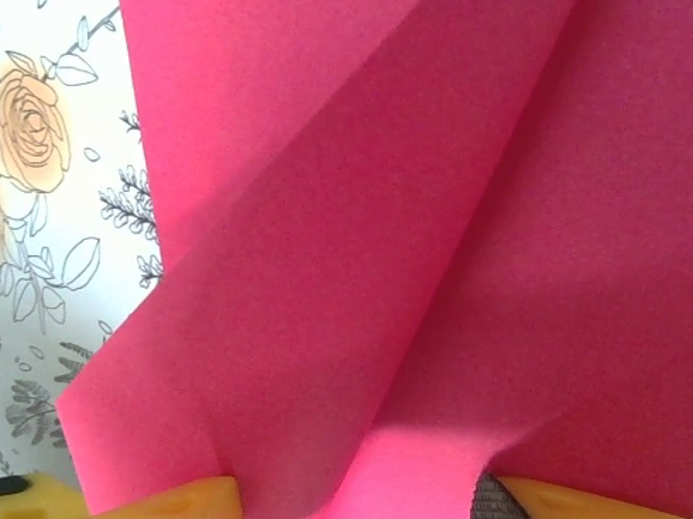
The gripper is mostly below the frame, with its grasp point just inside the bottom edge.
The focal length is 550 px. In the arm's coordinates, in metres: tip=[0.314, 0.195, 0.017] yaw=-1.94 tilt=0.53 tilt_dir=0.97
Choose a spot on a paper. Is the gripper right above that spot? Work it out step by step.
Paper: pixel (346, 342)
Where the gripper would land: (378, 485)
Error right in the picture ≈ -0.002 m
Error up in the picture ≈ 0.029 m
Picture right, in the arm's axes = (cos(yaw), sin(yaw)) = (cos(-1.94), sin(-1.94)) = (-0.361, -0.933)
Picture up, in the arm's axes = (-sin(yaw), cos(yaw)) = (0.933, -0.361)
Move = error right × picture right + error up × picture up = -0.002 × (-0.361, -0.933) + 0.029 × (0.933, -0.361) = (0.028, -0.009) m
Goal = tip + move = (0.314, 0.195) + (0.028, -0.009) = (0.342, 0.186) m
Distance to move = √(0.028² + (-0.009)²) = 0.029 m
Lined up (within 0.02 m)? 0.029 ≥ 0.02, so no
